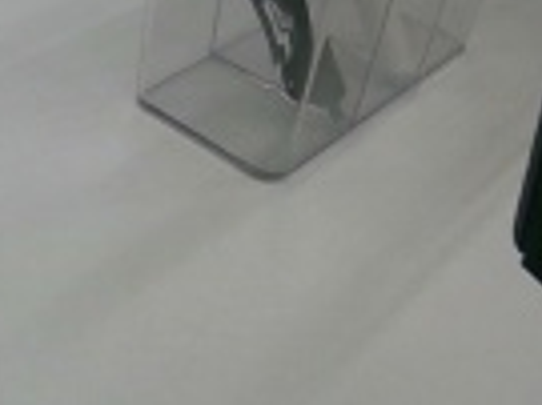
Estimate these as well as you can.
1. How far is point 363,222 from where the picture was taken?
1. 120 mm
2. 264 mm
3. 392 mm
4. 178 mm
2. 264 mm
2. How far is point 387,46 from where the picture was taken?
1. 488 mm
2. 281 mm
2. 281 mm
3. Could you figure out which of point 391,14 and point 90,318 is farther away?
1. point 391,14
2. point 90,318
1. point 391,14
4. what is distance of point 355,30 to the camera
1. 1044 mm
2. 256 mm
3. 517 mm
2. 256 mm
